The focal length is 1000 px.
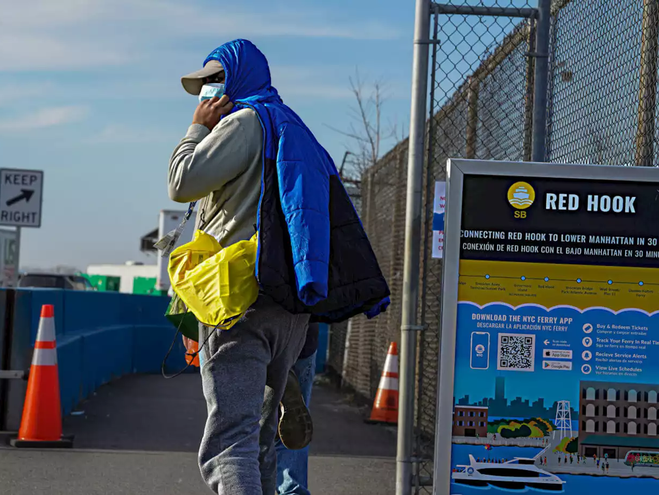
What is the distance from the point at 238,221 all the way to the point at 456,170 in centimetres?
107

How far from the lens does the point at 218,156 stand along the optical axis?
362 centimetres

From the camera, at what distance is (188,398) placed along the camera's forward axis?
37.4 ft

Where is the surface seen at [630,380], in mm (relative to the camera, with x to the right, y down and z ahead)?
(1252, 554, 4147)

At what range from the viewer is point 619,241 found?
422cm

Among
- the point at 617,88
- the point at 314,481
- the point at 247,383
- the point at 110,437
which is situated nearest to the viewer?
the point at 247,383

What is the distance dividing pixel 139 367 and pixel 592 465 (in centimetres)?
1136

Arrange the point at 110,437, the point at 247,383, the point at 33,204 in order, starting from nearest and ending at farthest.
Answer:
the point at 247,383, the point at 110,437, the point at 33,204

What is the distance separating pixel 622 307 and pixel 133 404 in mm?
7175

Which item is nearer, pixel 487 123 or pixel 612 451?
pixel 612 451

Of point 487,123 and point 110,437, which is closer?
point 487,123

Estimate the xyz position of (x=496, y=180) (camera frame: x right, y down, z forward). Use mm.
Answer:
(716, -288, 4288)

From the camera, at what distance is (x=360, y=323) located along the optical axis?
12234 millimetres

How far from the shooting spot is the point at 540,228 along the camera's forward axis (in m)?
4.25

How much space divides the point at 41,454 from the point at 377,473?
2.41m

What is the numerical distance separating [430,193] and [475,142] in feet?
3.95

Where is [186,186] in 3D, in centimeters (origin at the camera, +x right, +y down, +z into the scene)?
(-52, -22, 364)

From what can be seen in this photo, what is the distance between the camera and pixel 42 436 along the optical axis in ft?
24.7

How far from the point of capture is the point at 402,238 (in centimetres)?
977

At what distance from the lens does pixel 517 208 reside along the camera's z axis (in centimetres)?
426

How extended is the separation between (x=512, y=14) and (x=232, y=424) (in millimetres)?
2851

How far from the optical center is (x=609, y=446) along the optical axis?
4.12 meters

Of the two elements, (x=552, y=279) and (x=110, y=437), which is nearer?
(x=552, y=279)
